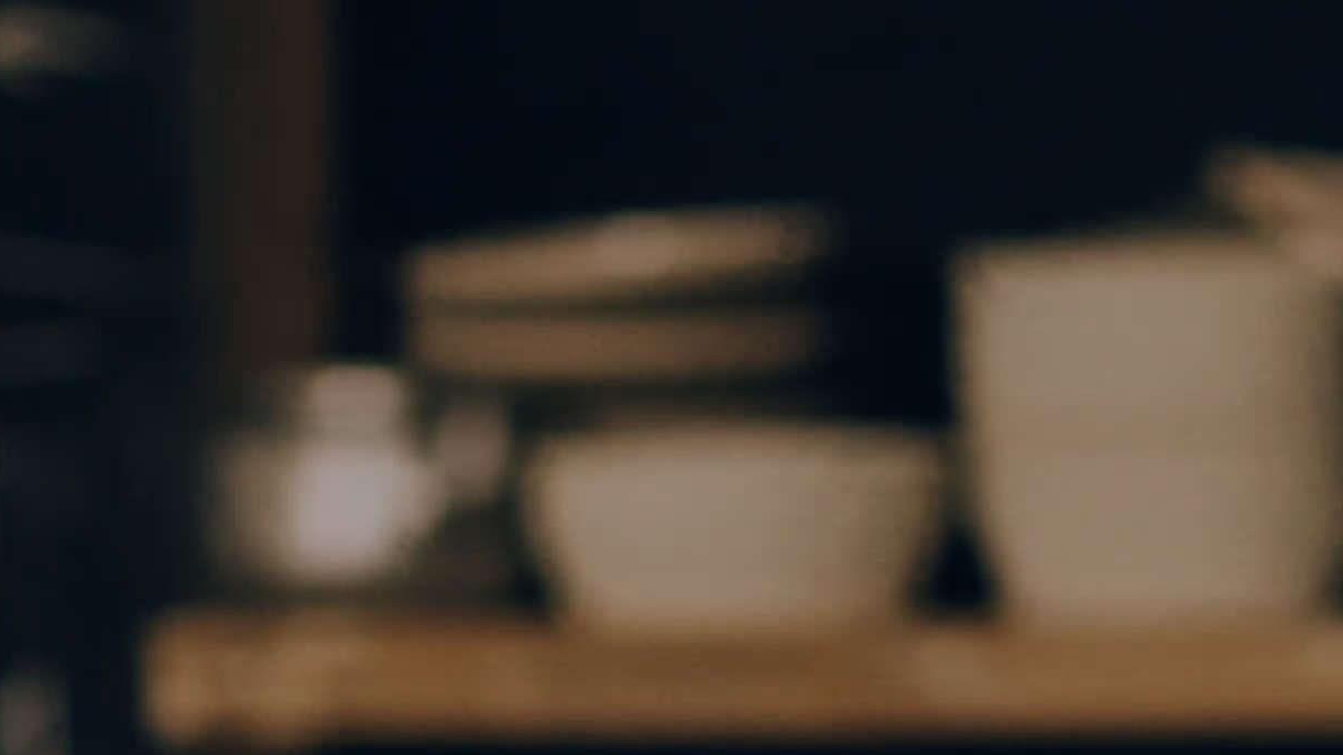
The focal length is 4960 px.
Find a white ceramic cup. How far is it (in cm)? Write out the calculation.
Position in the image: (735, 520)
Edge pixels: (528, 524), (942, 520)
Span in pixels = √((942 − 528)² + (524 − 520)²) = 414 px
True span ≈ 11.9 cm
Depth = focal length × true span / span in pixels = 4960 × 11.9 / 414 = 142.6 cm
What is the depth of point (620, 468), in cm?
142.8
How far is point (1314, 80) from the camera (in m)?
1.678
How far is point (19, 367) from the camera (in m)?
1.640
